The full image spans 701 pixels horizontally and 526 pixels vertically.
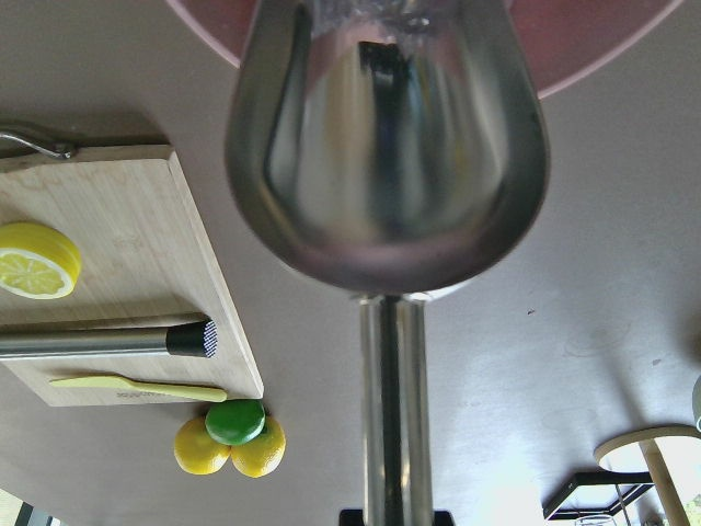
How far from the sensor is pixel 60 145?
31.8 centimetres

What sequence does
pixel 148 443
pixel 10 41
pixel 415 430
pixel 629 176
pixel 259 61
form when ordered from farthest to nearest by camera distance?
pixel 148 443
pixel 629 176
pixel 10 41
pixel 259 61
pixel 415 430

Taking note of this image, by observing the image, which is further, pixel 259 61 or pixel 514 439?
pixel 514 439

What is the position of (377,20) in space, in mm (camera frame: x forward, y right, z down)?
(142, 7, -68)

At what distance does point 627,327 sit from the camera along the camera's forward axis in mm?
495

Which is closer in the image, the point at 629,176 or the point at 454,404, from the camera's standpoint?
the point at 629,176

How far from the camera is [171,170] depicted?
320 millimetres

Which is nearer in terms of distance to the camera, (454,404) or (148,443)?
(454,404)

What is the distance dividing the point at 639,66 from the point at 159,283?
36.3cm

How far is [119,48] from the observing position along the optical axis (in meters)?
0.276

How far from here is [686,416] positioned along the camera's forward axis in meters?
0.662

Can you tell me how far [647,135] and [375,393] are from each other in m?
0.301

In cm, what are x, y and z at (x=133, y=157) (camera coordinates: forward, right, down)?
(31.4, -13.6, -6.5)

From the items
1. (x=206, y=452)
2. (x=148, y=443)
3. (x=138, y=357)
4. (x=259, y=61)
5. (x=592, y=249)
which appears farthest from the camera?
(x=148, y=443)

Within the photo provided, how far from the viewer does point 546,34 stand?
0.209 meters

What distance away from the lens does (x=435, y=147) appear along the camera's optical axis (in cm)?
13.4

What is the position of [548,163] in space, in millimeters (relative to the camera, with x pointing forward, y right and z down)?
(150, 58, -29)

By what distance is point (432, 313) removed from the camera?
1.548ft

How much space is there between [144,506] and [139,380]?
1.744ft

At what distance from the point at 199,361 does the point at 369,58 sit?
1.375ft

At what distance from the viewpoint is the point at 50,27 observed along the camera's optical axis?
267 mm

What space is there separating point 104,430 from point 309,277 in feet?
2.094

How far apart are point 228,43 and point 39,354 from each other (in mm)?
378
